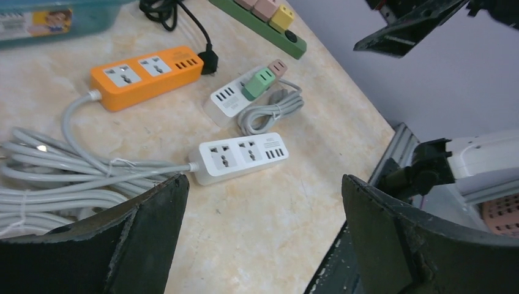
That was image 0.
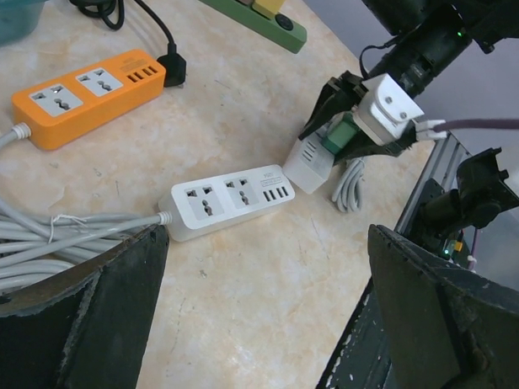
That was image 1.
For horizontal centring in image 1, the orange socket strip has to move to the right.
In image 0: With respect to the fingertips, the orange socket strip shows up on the left side of the frame.
